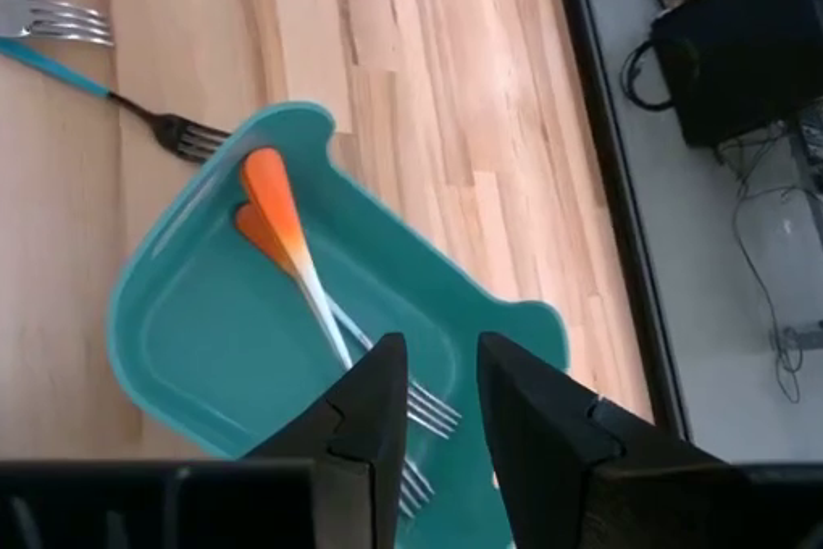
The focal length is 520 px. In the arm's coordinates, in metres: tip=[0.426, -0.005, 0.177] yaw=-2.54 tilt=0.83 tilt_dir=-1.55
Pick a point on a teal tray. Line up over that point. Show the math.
Teal tray: at (221, 360)
Where the gripper would land: (234, 393)
Gap right in the image ~ -0.008 m
Gap up in the image ~ 0.015 m
Image right, in the arm's axes = (cos(yaw), sin(yaw)) = (cos(-2.54), sin(-2.54)) = (-0.824, -0.566)
Image up, in the arm's axes = (-sin(yaw), cos(yaw)) = (0.566, -0.824)
Move = gap right * image right + gap up * image up = -0.008 * (-0.824, -0.566) + 0.015 * (0.566, -0.824) = (0.015, -0.008) m
Goal = tip + move = (0.426, -0.005) + (0.015, -0.008) = (0.441, -0.013) m
Distance to move = sqrt(0.015**2 + (-0.008)**2) = 0.017 m
Lined up before moving (within 0.02 m)? 0.017 < 0.02, so yes
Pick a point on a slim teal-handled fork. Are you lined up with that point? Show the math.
Slim teal-handled fork: at (186, 138)
Where the gripper would land: (234, 393)
Gap right in the image ~ -0.038 m
Gap up in the image ~ 0.128 m
Image right, in the arm's axes = (cos(yaw), sin(yaw)) = (cos(-2.54), sin(-2.54)) = (-0.824, -0.566)
Image up, in the arm's axes = (-sin(yaw), cos(yaw)) = (0.566, -0.824)
Move = gap right * image right + gap up * image up = -0.038 * (-0.824, -0.566) + 0.128 * (0.566, -0.824) = (0.104, -0.084) m
Goal = tip + move = (0.426, -0.005) + (0.104, -0.084) = (0.530, -0.089) m
Distance to move = sqrt(0.104**2 + (-0.084)**2) = 0.134 m
Lined up (within 0.02 m)? 0.134 >= 0.02, so no
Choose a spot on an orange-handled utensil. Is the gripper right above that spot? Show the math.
Orange-handled utensil: at (265, 176)
Where the gripper would land: (234, 393)
Gap right in the image ~ -0.007 m (measured in the arm's xy plane; from this camera angle, the point appears right of the landing spot)
Gap up in the image ~ 0.094 m
Image right, in the arm's axes = (cos(yaw), sin(yaw)) = (cos(-2.54), sin(-2.54)) = (-0.824, -0.566)
Image up, in the arm's axes = (-sin(yaw), cos(yaw)) = (0.566, -0.824)
Move = gap right * image right + gap up * image up = -0.007 * (-0.824, -0.566) + 0.094 * (0.566, -0.824) = (0.059, -0.073) m
Goal = tip + move = (0.426, -0.005) + (0.059, -0.073) = (0.485, -0.078) m
Distance to move = sqrt(0.059**2 + (-0.073)**2) = 0.094 m
Lined up (within 0.02 m)? 0.094 >= 0.02, so no
